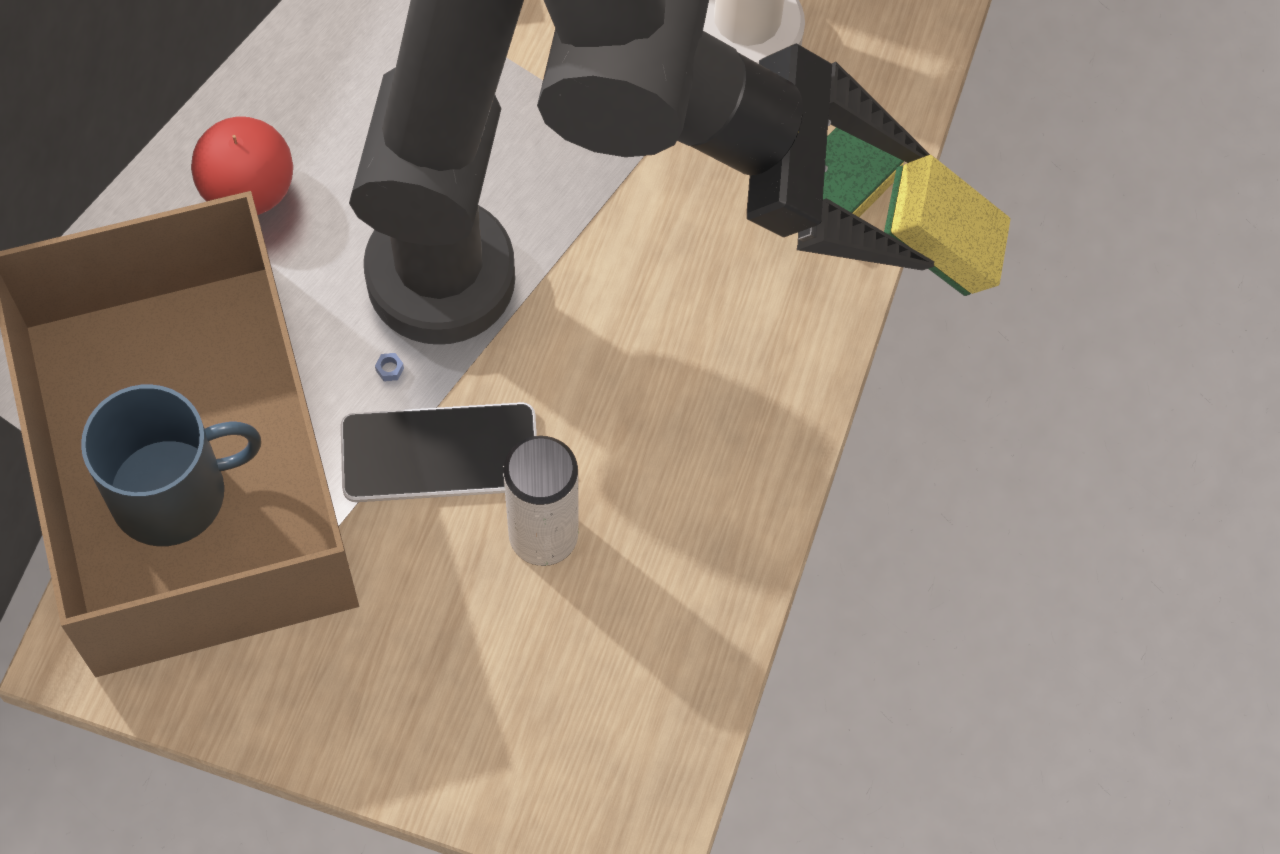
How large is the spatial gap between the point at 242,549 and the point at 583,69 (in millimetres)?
542

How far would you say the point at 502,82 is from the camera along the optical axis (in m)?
1.877

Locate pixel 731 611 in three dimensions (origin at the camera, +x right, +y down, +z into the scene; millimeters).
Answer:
(69, 139, 1698)

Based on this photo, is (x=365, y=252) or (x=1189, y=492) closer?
(x=365, y=252)

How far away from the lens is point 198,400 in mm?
1752

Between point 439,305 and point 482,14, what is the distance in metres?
0.407

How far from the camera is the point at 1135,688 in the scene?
2.595 m

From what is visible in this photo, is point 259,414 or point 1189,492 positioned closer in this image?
point 259,414

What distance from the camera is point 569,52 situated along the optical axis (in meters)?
1.355

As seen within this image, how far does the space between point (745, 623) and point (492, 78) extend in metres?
0.469

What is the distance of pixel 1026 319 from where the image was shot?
2782 mm

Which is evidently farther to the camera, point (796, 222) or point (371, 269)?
point (371, 269)

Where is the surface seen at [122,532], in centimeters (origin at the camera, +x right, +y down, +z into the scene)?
(-39.2, 8.0, 170.7)

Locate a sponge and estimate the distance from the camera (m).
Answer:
(948, 225), 1.556 m

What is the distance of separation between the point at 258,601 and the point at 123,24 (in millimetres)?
990

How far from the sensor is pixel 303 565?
1.583m

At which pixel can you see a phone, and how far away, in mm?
(430, 450), 1734 mm

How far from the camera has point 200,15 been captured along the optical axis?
2609 mm

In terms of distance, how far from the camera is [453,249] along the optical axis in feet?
5.545
